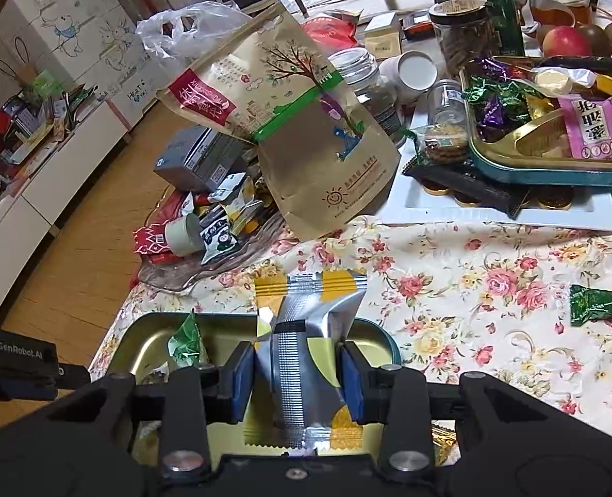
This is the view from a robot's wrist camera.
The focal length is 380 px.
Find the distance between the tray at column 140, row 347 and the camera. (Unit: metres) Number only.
0.407
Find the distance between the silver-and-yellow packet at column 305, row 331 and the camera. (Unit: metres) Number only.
0.131
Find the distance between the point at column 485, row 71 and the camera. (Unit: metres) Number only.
0.356
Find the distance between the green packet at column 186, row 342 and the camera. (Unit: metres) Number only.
0.359
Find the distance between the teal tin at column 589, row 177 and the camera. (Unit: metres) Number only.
0.266
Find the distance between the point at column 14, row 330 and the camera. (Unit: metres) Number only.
1.276
